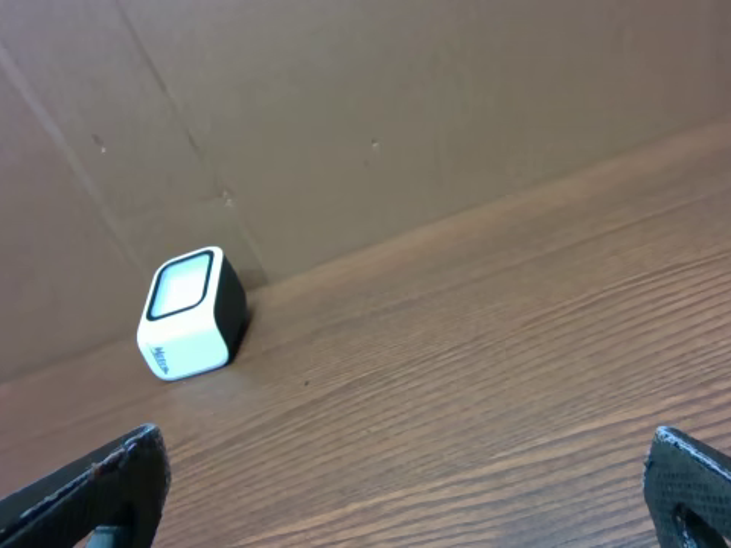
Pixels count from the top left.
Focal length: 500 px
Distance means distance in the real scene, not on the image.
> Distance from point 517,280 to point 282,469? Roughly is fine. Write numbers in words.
Twenty-six centimetres.
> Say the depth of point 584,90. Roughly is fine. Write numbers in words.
Fifty-seven centimetres.
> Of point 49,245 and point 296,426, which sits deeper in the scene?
Point 49,245.
